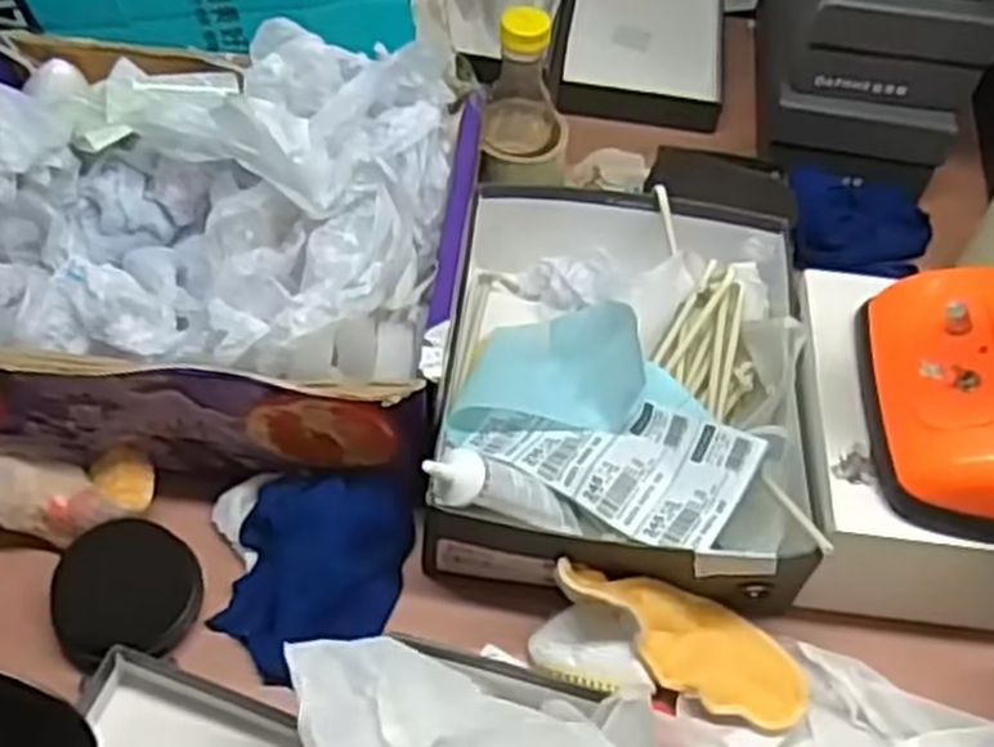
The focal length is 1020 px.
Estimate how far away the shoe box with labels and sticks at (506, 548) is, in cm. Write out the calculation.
Edges: (624, 193), (624, 574)
Actual size ~ 28.6 cm
Size in the image = 574 - 193 = 381 px
Distance from the camera = focal length * actual size / size in the image = 1020 * 28.6 / 381 = 76.6 cm
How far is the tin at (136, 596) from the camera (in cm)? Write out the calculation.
Edges: (94, 526), (94, 671)
Actual size ~ 9.4 cm
Size in the image = 671 - 526 = 145 px
Distance from the camera = focal length * actual size / size in the image = 1020 * 9.4 / 145 = 66.1 cm
